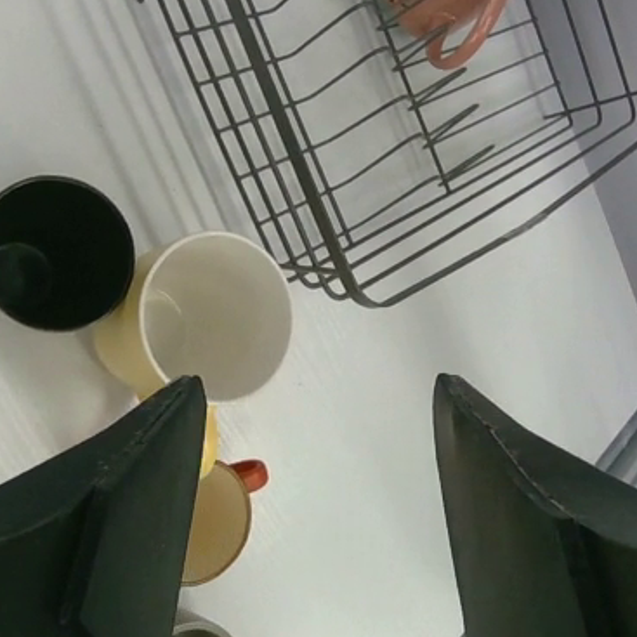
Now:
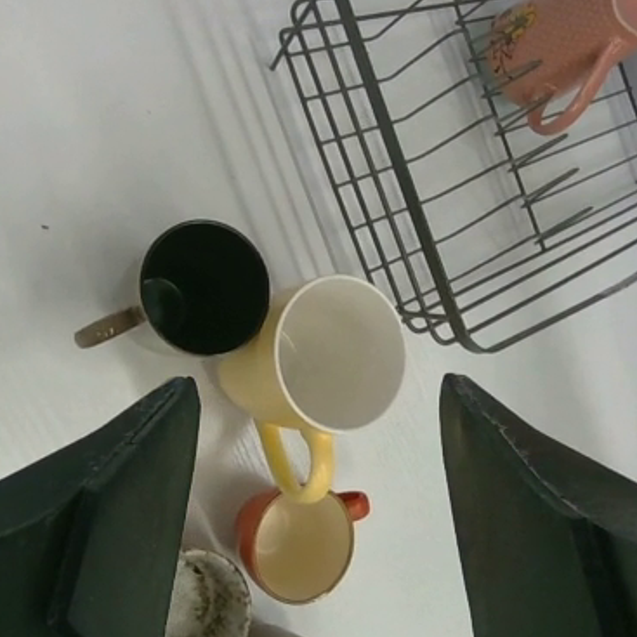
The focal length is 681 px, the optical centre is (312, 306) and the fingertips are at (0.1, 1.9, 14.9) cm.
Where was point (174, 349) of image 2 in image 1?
[25, 325]
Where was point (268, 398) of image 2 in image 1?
[141, 372]
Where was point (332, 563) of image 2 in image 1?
[229, 538]
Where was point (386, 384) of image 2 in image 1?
[273, 346]
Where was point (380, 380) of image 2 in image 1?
[267, 343]
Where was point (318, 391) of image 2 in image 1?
[205, 358]
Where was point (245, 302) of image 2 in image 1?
[110, 267]
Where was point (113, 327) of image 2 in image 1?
out of view
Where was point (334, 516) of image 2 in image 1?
[227, 489]
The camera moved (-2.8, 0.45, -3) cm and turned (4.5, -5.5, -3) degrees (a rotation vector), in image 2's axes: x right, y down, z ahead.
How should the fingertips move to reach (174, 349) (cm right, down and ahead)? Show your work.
Same point in image 1: (25, 325)
Lens distortion: small
Without the rotation = (25, 325) rotated by (-4.5, 5.5, 3) degrees = (96, 364)
Parallax in x = 96 - 174 = -78 px
Pixels from centre = 96 - 312 = -216 px
Depth = (focal length * move right - pixels from centre * move ahead) / parallax = (681 * (-2.8) - (-216) * (-3)) / (-78) = (-1906.8 - 648) / (-78) = -2554.8 / (-78) = 32.8 cm
Right of the camera = (x - centre x) * depth / focal length = (174 - 312) * 32.8 / 681 = -6.6 cm
Down from the camera = (y - centre y) * depth / focal length = (349 - 306) * 32.8 / 681 = 2.1 cm
Offset = (right, down, depth) - fingertips = (-6.6, 2.1, 32.8) - (0.1, 1.9, 14.9) = (-6.7, 0.2, 17.9) cm
Would closing now pinch that exact spot? no
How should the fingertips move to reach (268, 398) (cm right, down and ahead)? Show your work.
Same point in image 1: (141, 372)
Lens distortion: small
Without the rotation = (141, 372) rotated by (-4.5, 5.5, 3) degrees = (203, 417)
Parallax in x = 203 - 268 = -65 px
Pixels from centre = 203 - 312 = -109 px
Depth = (focal length * move right - pixels from centre * move ahead) / parallax = (681 * (-2.8) - (-109) * (-3)) / (-65) = (-1906.8 - 327) / (-65) = -2233.8 / (-65) = 34.4 cm
Right of the camera = (x - centre x) * depth / focal length = (268 - 312) * 34.4 / 681 = -2.2 cm
Down from the camera = (y - centre y) * depth / focal length = (398 - 306) * 34.4 / 681 = 4.6 cm
Offset = (right, down, depth) - fingertips = (-2.2, 4.6, 34.4) - (0.1, 1.9, 14.9) = (-2.3, 2.7, 19.5) cm
Would closing now pinch that exact spot? no
